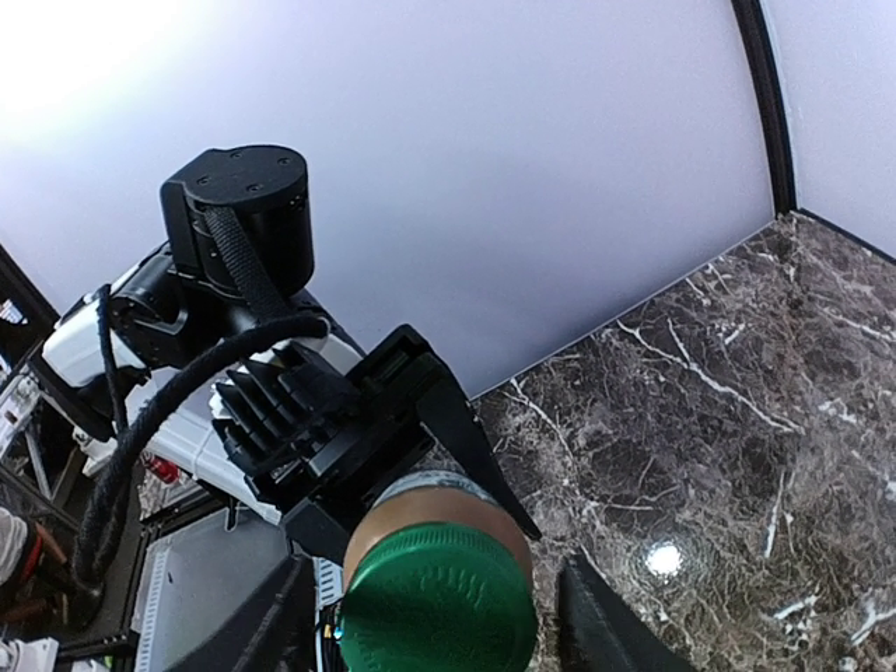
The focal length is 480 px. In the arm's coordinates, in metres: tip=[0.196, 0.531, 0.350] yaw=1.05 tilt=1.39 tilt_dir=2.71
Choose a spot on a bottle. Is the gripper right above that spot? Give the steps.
Bottle: pixel (437, 567)
Going straight down, the gripper lands at: (436, 580)
Offset right in the picture ~ 0.006 m
Offset up in the picture ~ -0.003 m
Picture right, in the arm's axes = (cos(yaw), sin(yaw)) = (cos(1.05), sin(1.05)) = (0.498, 0.867)
Picture up, in the arm's axes = (-sin(yaw), cos(yaw)) = (-0.867, 0.498)
Move = offset right * picture right + offset up * picture up = 0.006 * (0.498, 0.867) + (-0.003) * (-0.867, 0.498) = (0.006, 0.004) m
New position = tip + move = (0.196, 0.531) + (0.006, 0.004) = (0.202, 0.535) m
Length of the move = sqrt(0.006**2 + 0.004**2) = 0.007 m
Lined up (within 0.02 m)? 0.007 < 0.02, so yes
